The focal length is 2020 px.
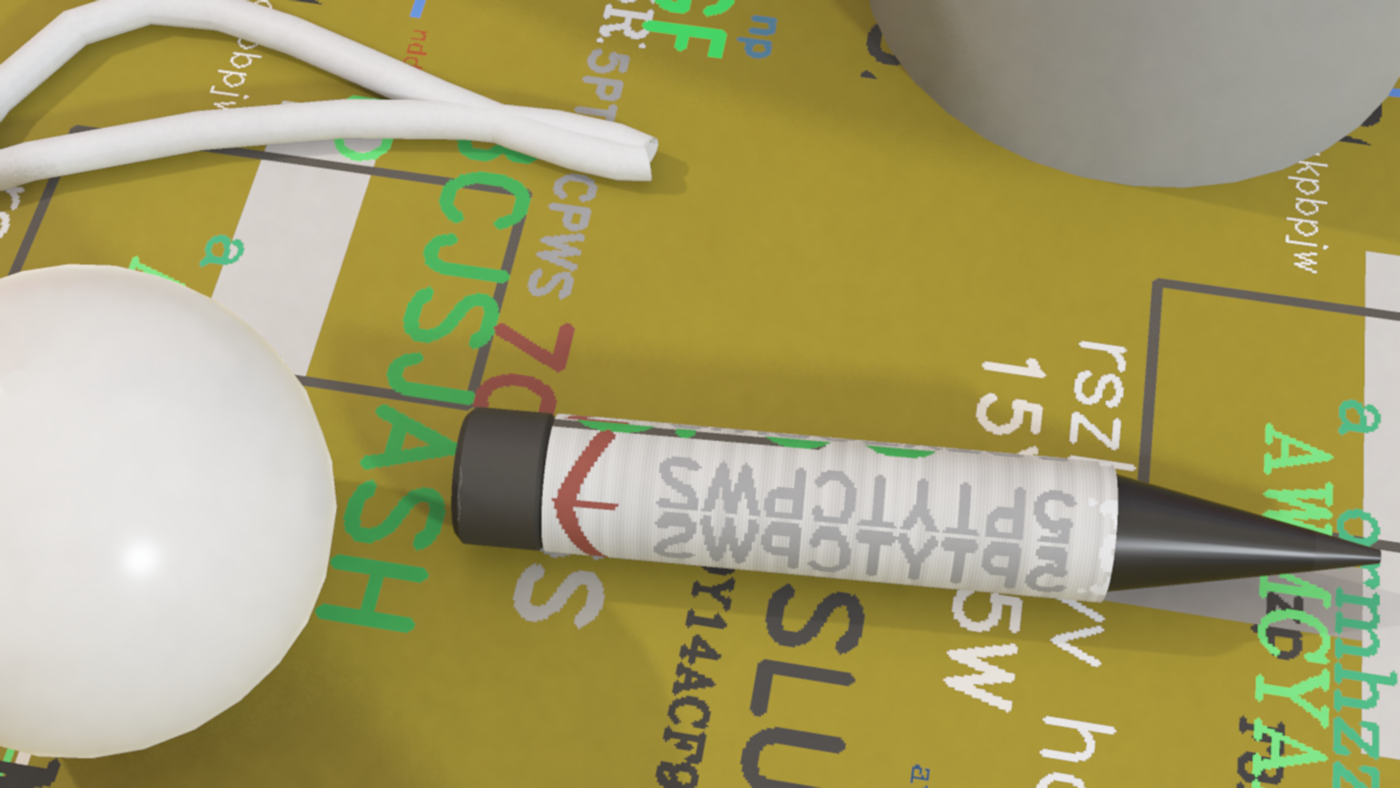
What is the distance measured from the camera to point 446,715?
0.825 feet

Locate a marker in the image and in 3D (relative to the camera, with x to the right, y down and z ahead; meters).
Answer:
(855,509), at (0.019, 0.014, 0.247)

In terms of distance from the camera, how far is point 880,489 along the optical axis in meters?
0.248

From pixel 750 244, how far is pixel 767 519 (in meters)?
0.054

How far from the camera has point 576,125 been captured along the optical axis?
292mm

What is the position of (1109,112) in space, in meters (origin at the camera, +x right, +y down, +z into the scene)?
(0.057, -0.039, 0.281)

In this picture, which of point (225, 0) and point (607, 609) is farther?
point (225, 0)

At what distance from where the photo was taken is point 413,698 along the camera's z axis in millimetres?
253

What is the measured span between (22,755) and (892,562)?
0.110 m

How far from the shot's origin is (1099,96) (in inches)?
10.96

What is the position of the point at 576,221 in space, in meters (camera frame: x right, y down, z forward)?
(-0.018, -0.025, 0.290)

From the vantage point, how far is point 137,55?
30.6cm

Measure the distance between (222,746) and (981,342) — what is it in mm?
114

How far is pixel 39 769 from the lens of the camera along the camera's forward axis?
0.248 m

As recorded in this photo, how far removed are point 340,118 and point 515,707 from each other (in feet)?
0.309

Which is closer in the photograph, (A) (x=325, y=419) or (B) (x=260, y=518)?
(B) (x=260, y=518)

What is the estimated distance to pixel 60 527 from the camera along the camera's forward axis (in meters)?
0.207

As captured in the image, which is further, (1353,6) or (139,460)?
(1353,6)
